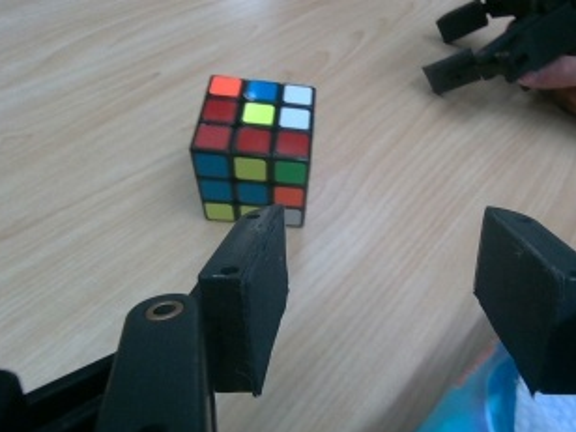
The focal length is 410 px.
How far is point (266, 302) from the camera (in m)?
0.087
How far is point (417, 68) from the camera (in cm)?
34.3
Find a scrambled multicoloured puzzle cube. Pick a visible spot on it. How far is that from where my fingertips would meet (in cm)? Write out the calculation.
Where the fingertips would meet: pixel (380, 251), depth ≈ 11.4 cm
Scrambled multicoloured puzzle cube: pixel (253, 135), depth ≈ 19.3 cm
Ahead = object depth - fingertip depth = 19.3 - 11.4 = 7.9 cm
Right of the fingertips ≈ -5.4 cm
Down from the fingertips ≈ -5.0 cm
Straight-line distance = √(ahead² + right² + down²) = √(7.9² + (-5.4)² + (-5.0)²) = 10.8 cm
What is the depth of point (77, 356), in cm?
18.1
